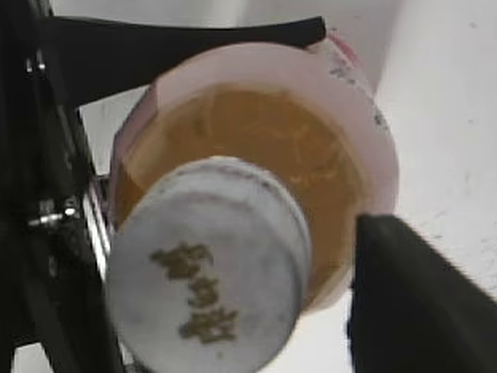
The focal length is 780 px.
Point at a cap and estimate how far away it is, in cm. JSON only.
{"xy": [211, 255], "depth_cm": 10.5}
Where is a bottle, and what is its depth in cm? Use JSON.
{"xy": [246, 136], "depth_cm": 14.2}
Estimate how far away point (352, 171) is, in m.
0.142
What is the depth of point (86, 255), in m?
0.207
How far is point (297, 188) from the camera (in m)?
0.137
